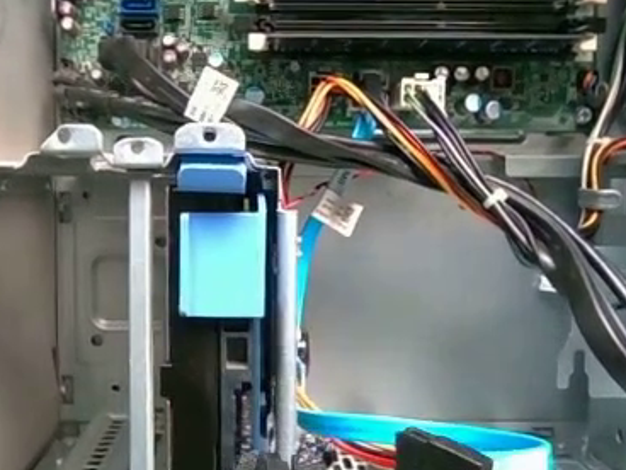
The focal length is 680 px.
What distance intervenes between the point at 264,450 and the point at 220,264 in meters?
0.052

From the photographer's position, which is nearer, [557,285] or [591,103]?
[557,285]

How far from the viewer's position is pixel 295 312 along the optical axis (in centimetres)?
18.2

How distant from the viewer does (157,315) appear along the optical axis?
0.172 meters

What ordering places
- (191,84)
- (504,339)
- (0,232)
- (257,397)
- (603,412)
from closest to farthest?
(257,397) < (0,232) < (191,84) < (603,412) < (504,339)

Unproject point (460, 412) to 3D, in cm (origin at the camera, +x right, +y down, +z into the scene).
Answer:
(7.2, 8.8, 34.5)

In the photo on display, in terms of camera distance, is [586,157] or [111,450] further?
[586,157]

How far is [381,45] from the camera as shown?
0.288 meters

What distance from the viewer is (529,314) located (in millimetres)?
343

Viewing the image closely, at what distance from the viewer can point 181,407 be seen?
0.172 metres

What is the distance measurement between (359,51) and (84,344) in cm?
18.6

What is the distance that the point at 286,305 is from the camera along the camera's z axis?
180 millimetres

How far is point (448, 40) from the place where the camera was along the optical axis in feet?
0.930

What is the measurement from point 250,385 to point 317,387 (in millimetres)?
164

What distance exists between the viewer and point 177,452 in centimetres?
17.3

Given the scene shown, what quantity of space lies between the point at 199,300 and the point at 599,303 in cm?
13.4

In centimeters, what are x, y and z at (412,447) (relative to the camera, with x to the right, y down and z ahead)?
(2.6, 5.7, 18.5)

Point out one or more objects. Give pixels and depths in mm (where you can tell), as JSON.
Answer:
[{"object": "blue flat cable", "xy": [427, 438]}, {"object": "disk", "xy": [218, 257], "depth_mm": 166}, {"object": "cage", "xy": [136, 312], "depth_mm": 167}]
